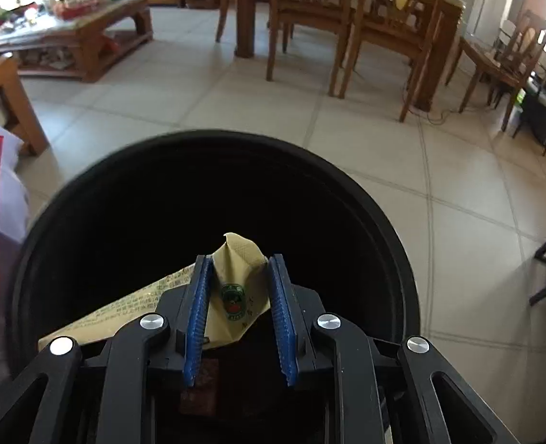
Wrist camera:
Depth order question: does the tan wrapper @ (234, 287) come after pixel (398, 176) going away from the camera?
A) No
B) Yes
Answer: A) No
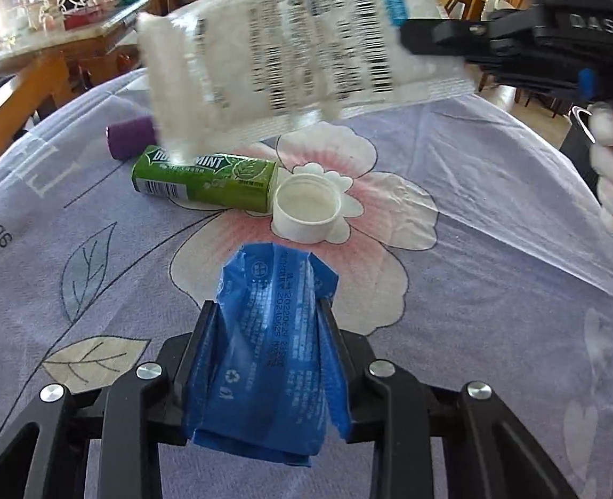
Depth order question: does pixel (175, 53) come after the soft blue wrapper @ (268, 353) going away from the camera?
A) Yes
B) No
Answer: A) Yes
